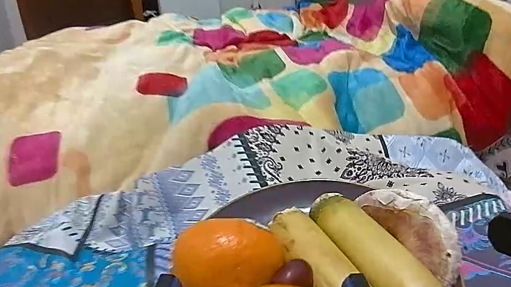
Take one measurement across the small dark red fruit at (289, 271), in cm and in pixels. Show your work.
True size ≈ 2.1 cm
Edge pixels: (277, 270), (313, 275)
Size in pixels = sqrt((313 - 277)^2 + (275 - 270)^2) = 36 px
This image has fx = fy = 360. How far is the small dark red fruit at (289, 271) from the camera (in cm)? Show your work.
Depth = focal length * true size / size in pixels = 360 * 2.1 / 36 = 21.0 cm
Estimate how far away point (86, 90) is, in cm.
55.0
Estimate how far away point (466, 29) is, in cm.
54.3
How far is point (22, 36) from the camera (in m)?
2.01
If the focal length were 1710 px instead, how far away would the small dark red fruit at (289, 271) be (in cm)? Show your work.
Depth = focal length * true size / size in pixels = 1710 * 2.1 / 36 = 99.8 cm
